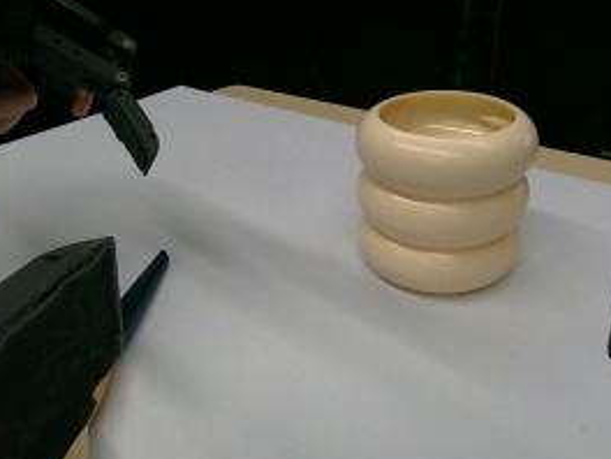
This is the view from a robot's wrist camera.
Question: Find the depth of the cup at pixel column 443, row 193.
1: 874 mm
2: 260 mm
3: 142 mm
4: 477 mm
Answer: 2: 260 mm

Question: Find the depth of the surface at column 554, row 186.
1: 202 mm
2: 405 mm
3: 811 mm
Answer: 2: 405 mm

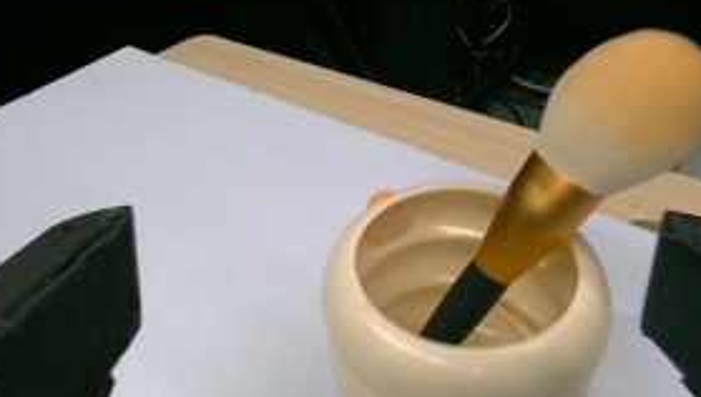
Question: Find the depth of the makeup brush at pixel column 561, row 197.
1: 291 mm
2: 184 mm
3: 116 mm
Answer: 2: 184 mm

Question: Find the depth of the surface at column 488, row 43.
1: 1567 mm
2: 750 mm
3: 6844 mm
4: 3275 mm
Answer: 1: 1567 mm

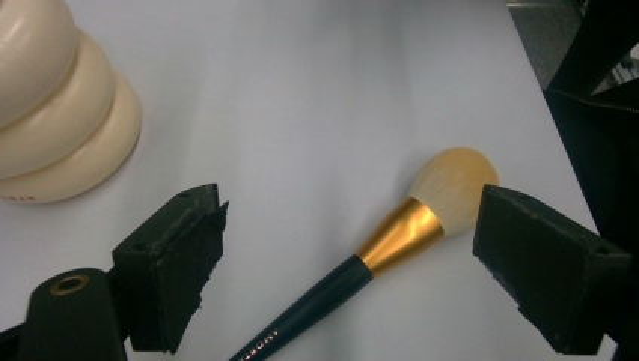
Question: Find the depth of the cup at pixel column 53, row 128.
1: 39 mm
2: 329 mm
3: 161 mm
4: 79 mm
Answer: 3: 161 mm

Question: Find the depth of the brush at pixel column 392, row 236.
1: 360 mm
2: 175 mm
Answer: 2: 175 mm

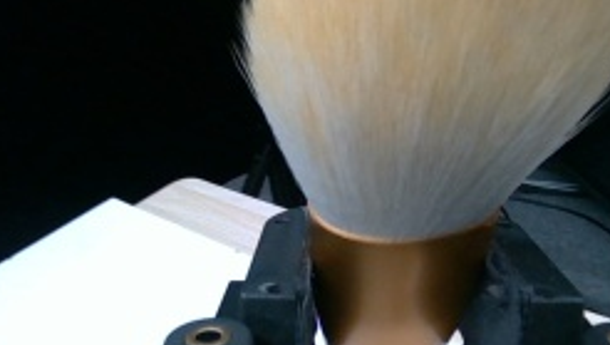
Question: Find the depth of the copper collar at pixel column 388, row 311.
1: 154 mm
2: 85 mm
Answer: 2: 85 mm

Question: Find the depth of the soft bristles at pixel column 442, row 50.
1: 40 mm
2: 58 mm
Answer: 2: 58 mm

